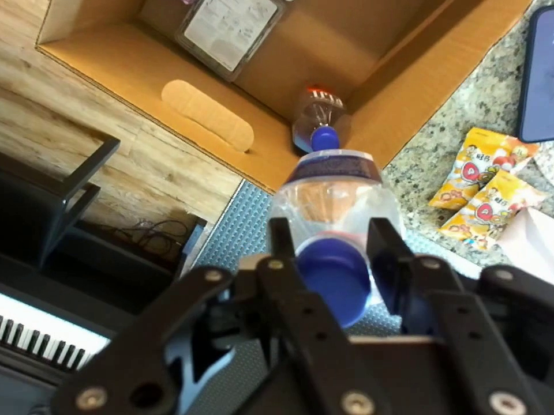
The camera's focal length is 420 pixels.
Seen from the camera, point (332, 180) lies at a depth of 19.7 centimetres.
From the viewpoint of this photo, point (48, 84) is 144.8 centimetres away.
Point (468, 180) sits 53.3 centimetres from the camera.
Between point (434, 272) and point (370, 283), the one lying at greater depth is point (370, 283).
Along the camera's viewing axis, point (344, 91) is 61.2 centimetres out.
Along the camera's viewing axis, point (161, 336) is 9.4 centimetres out.
